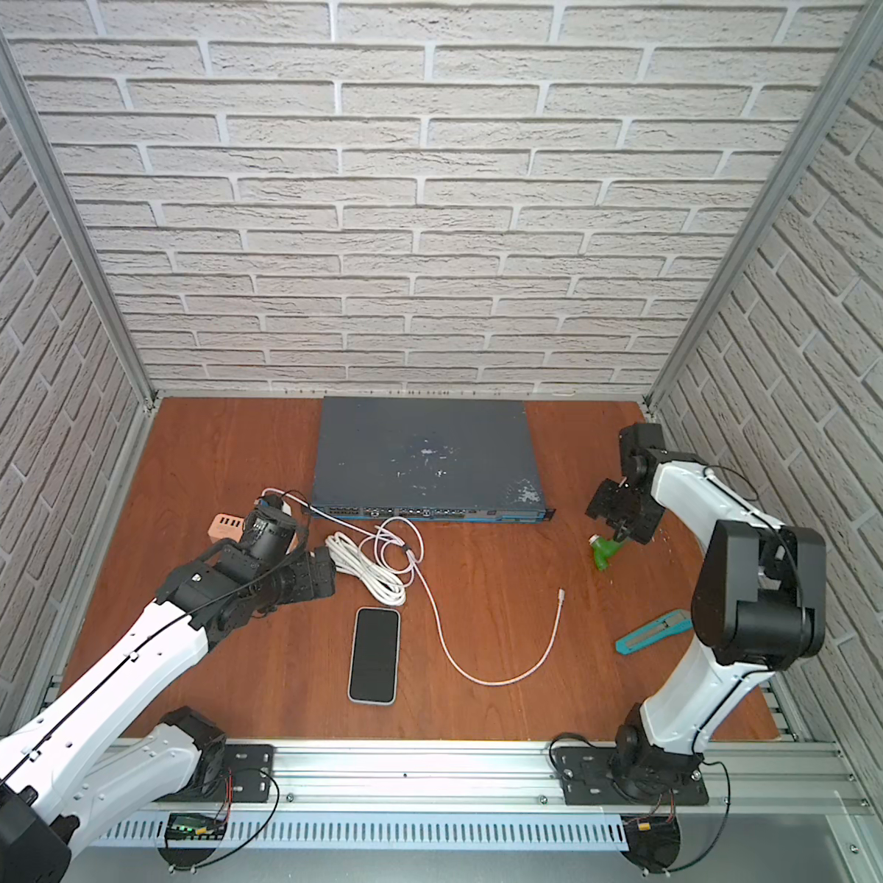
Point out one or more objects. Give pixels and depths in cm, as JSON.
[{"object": "black smartphone grey case", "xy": [374, 675], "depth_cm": 83.6}]
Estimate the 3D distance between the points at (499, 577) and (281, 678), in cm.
41.1
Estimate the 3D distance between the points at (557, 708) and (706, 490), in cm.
41.8
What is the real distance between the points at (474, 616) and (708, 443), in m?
0.614
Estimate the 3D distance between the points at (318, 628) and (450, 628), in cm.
22.3
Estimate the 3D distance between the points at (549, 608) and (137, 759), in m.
0.655
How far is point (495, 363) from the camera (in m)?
1.197
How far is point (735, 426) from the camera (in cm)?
99.7
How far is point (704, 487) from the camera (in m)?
0.619
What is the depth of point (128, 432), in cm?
120.6
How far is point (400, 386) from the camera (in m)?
1.257
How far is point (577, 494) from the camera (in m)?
1.066
